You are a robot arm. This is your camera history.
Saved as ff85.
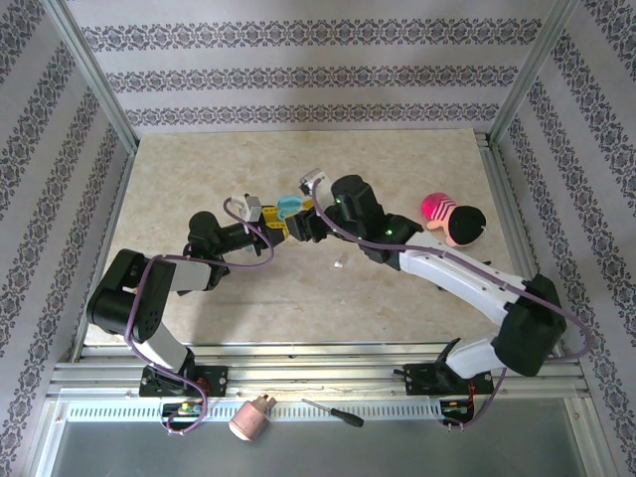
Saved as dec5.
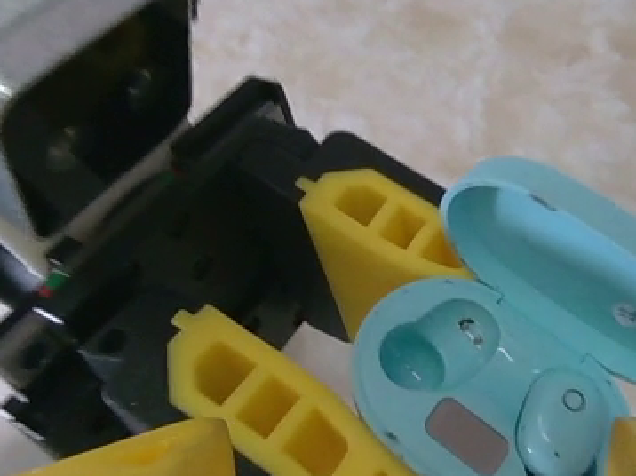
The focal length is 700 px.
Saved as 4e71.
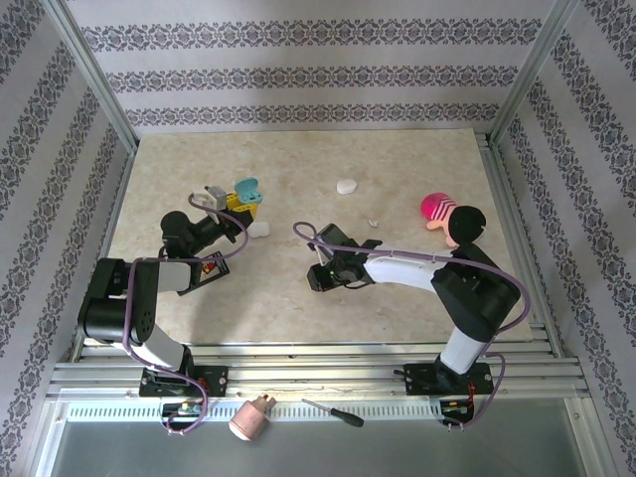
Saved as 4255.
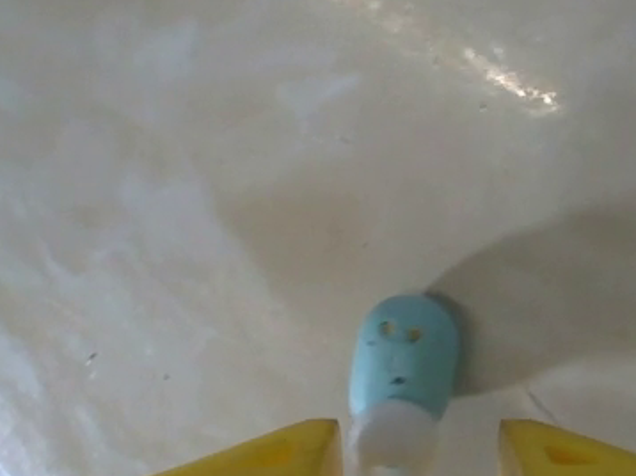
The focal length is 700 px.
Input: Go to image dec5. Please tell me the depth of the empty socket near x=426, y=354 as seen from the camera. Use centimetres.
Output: 14 centimetres
